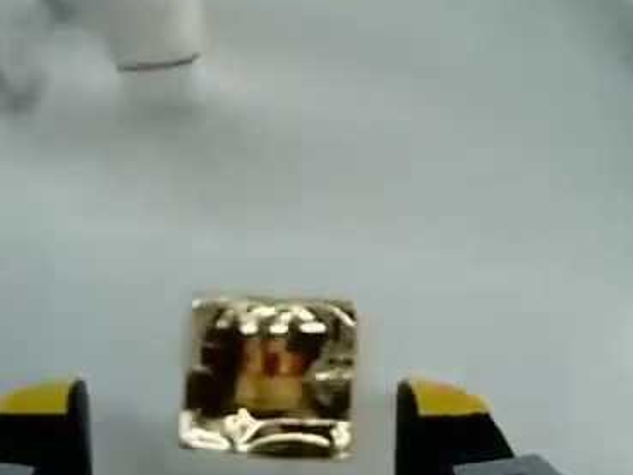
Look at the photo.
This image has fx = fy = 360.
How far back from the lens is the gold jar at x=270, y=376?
Looks like 13.5 cm.
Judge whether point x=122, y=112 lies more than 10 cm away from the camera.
yes
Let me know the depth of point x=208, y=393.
Roughly 13.0 cm from the viewpoint.
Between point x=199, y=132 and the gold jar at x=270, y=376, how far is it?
I'd say 11.7 cm.
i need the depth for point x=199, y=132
I'd estimate 16.5 cm.
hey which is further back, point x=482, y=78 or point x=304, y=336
The more distant is point x=482, y=78.
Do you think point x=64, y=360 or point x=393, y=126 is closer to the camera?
It's point x=64, y=360.
